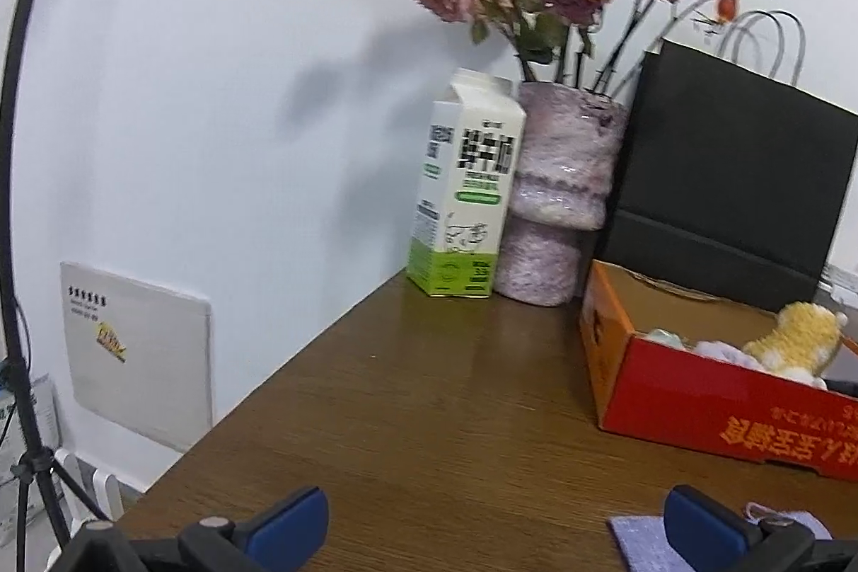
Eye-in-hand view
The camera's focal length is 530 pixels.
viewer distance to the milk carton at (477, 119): 46.3 cm
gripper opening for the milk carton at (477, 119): 9.1 cm
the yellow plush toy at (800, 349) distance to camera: 38.4 cm
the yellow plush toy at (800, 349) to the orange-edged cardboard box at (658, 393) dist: 15.8 cm
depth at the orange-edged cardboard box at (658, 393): 33.0 cm
